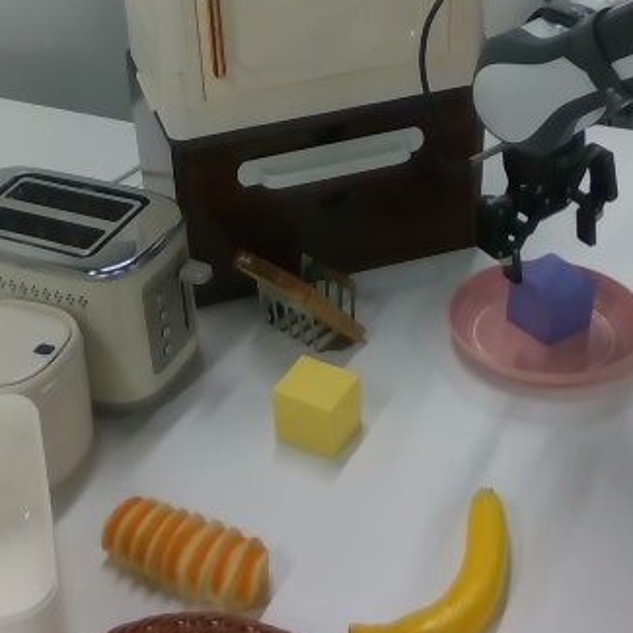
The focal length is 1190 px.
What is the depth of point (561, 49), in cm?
86.0
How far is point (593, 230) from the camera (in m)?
1.18
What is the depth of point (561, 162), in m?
1.08
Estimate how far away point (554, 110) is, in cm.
89.0
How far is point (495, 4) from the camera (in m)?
1.01
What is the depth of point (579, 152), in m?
1.09
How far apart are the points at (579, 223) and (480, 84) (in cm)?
32.1
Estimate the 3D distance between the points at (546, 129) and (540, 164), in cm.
18.2
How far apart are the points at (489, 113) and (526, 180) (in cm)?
18.6
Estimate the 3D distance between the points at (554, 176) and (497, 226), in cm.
7.1
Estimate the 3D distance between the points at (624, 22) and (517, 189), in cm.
32.2
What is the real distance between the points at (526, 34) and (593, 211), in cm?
31.5
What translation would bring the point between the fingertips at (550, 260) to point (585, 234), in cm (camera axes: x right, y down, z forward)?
3.6, -2.5, 0.3
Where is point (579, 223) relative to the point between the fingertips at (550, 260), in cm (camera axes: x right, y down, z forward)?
3.0, -3.7, 0.4
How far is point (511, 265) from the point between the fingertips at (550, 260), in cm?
5.6
